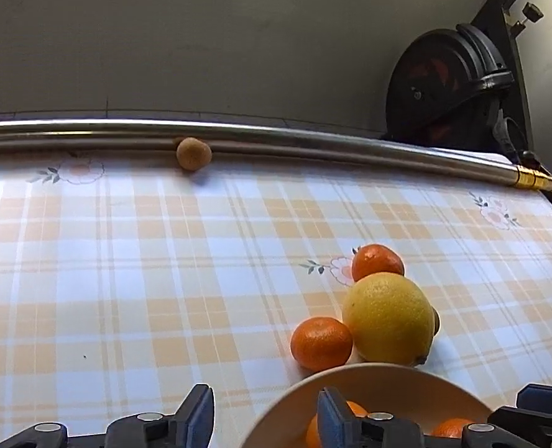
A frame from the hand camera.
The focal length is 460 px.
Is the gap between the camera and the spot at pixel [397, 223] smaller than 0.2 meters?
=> no
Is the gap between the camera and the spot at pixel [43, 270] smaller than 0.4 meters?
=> yes
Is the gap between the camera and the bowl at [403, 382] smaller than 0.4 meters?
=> yes
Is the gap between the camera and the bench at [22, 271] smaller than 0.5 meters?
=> yes
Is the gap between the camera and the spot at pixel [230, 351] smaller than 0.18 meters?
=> no
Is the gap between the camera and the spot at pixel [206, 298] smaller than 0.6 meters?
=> yes
